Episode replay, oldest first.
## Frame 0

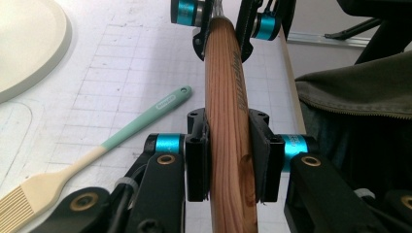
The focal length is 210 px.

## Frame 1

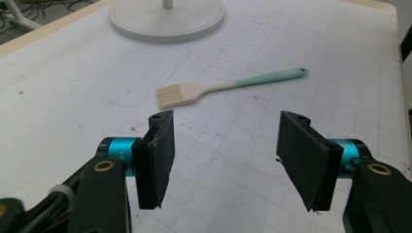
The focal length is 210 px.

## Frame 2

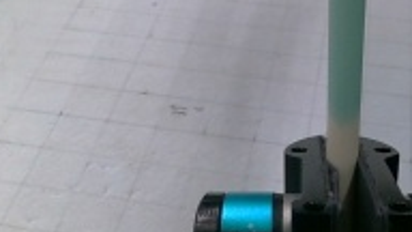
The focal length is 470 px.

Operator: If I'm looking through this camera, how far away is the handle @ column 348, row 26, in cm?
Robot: The camera is 9.0 centimetres from the handle @ column 348, row 26.
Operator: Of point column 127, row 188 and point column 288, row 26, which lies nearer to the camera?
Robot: Pretty sure it's point column 127, row 188.
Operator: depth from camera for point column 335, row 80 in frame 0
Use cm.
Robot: It's 36.1 centimetres away.
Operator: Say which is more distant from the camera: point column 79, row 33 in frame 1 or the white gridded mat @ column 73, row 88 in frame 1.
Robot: It would be point column 79, row 33 in frame 1.
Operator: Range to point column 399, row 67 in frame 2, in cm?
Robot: Point column 399, row 67 in frame 2 sits about 23.4 centimetres away.
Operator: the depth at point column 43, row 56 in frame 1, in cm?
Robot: Around 29.9 centimetres.
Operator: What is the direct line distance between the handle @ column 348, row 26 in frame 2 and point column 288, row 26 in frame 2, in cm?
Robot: Looks like 17.6 centimetres.
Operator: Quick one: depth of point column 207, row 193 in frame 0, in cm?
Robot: That's 8.2 centimetres.
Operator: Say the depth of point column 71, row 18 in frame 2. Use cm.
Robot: Somewhere near 28.5 centimetres.
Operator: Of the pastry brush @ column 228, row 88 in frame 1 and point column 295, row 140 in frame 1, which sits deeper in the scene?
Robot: The pastry brush @ column 228, row 88 in frame 1 is the more distant one.
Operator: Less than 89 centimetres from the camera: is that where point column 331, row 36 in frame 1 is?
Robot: Yep.
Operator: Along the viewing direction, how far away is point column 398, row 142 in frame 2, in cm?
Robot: Its depth is about 20.4 centimetres.
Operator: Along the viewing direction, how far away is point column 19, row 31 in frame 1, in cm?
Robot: Its depth is about 147.4 centimetres.
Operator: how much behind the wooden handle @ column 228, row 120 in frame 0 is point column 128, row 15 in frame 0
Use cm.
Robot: Point column 128, row 15 in frame 0 sits 21.5 centimetres further back.
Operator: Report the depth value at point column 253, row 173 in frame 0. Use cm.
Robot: I'd estimate 8.0 centimetres.
